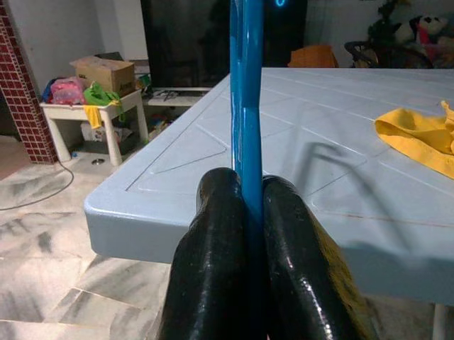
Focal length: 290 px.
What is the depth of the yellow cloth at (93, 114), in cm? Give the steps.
Actual size ≈ 13.8 cm
Edge pixels: (90, 106), (98, 128)
Size in the image = sqrt((98 - 90)^2 + (128 - 106)^2) = 23 px
Depth = focal length * actual size / size in the image = 290 * 13.8 / 23 = 174.0 cm
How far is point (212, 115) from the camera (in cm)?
43.3
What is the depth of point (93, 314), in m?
0.956
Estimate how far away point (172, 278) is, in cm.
6.2
